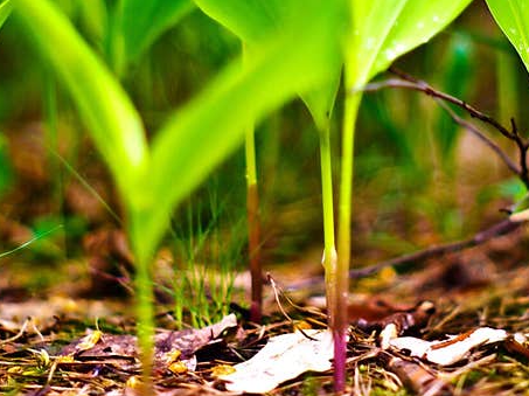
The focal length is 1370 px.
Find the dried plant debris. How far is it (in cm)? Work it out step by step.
Location: (130, 347)
Opposite edges: (57, 354), (237, 324)
Size in the image = √((237 − 57)² + (354 − 324)²) = 182 px
True size ≈ 7.1 cm
Distance = focal length × true size ÷ size in the image = 1370 × 7.1 ÷ 182 = 53.4 cm
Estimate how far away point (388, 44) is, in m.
0.46
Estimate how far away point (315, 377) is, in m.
0.49
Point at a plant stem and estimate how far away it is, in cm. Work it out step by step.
Location: (345, 240)
Opposite edges: (338, 391), (352, 90)
Size in the image = √((352 − 338)² + (391 − 90)²) = 301 px
True size ≈ 10.3 cm
Distance = focal length × true size ÷ size in the image = 1370 × 10.3 ÷ 301 = 46.9 cm
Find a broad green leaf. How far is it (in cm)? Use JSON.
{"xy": [56, 41], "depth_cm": 40.3}
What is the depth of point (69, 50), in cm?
40.3
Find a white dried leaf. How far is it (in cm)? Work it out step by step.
Location: (450, 345)
Opposite edges: (390, 345), (506, 337)
Size in the image = √((506 − 390)² + (345 − 337)²) = 116 px
True size ≈ 4.3 cm
Distance = focal length × true size ÷ size in the image = 1370 × 4.3 ÷ 116 = 50.8 cm
